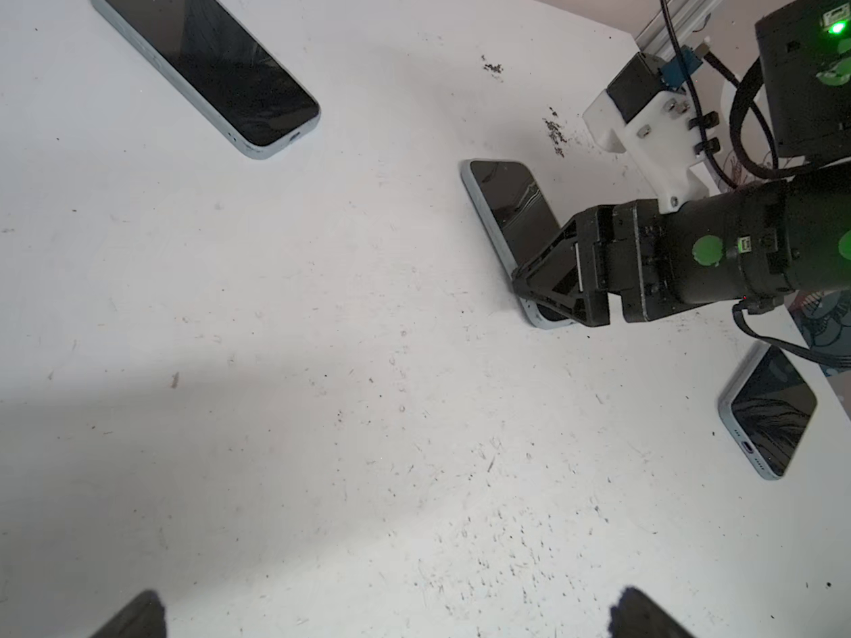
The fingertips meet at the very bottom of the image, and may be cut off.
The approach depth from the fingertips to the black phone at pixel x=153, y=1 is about 12.0 inches.
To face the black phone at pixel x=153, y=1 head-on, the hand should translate 5.9 inches to the left and 5.7 inches up.
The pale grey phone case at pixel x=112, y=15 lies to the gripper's left.
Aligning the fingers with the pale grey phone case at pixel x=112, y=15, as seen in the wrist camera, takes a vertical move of 5.3 inches up.
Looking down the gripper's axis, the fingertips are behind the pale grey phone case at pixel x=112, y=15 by 11.3 inches.
